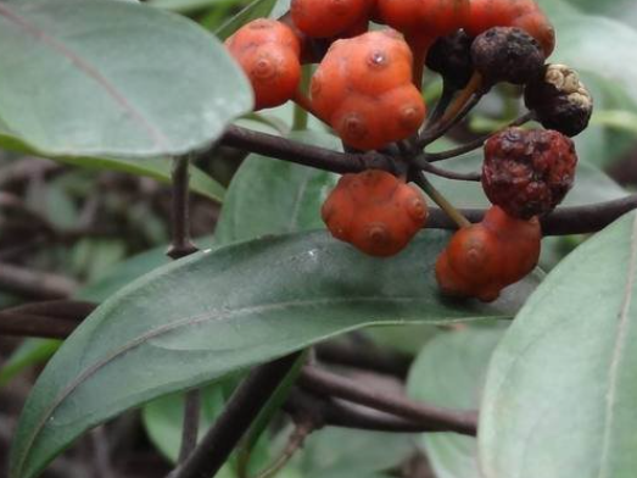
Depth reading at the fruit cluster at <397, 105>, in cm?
21.5 cm.
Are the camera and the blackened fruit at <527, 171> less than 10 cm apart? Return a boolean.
False
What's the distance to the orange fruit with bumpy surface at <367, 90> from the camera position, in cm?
21.5 cm.
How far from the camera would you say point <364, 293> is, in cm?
23.4 cm.
